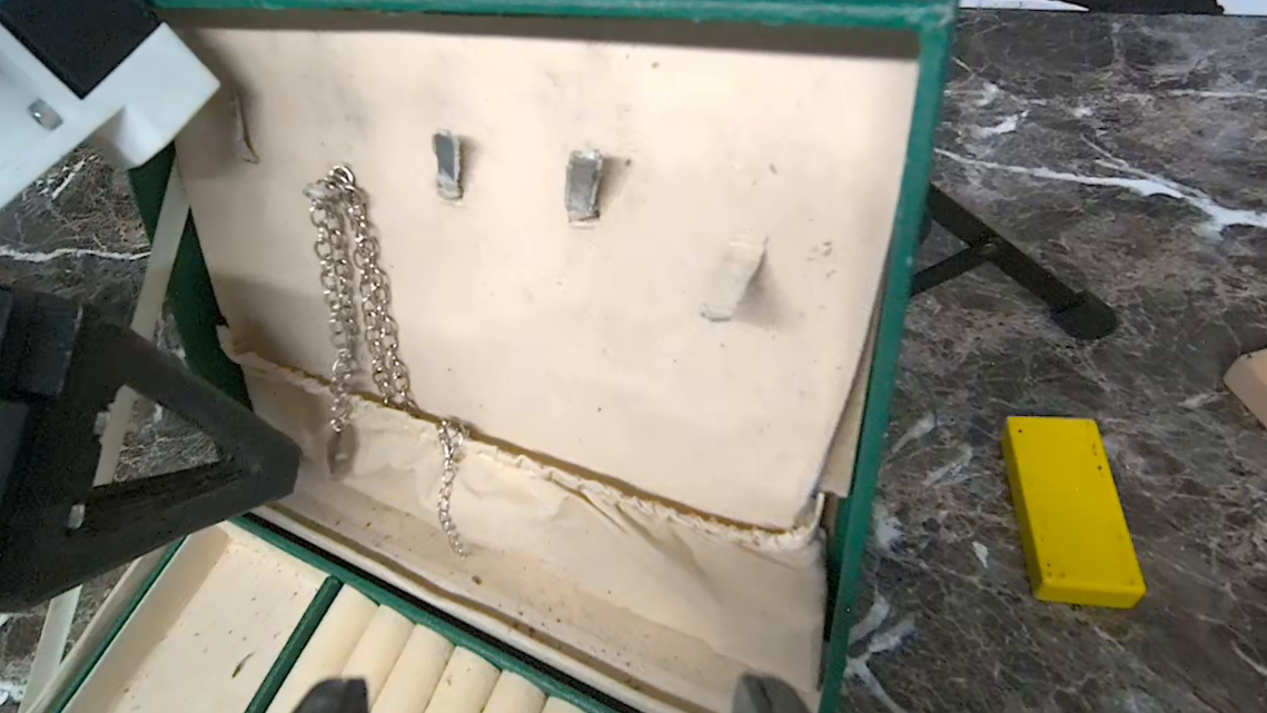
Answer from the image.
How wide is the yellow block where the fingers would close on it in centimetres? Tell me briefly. I'd estimate 3.3 centimetres.
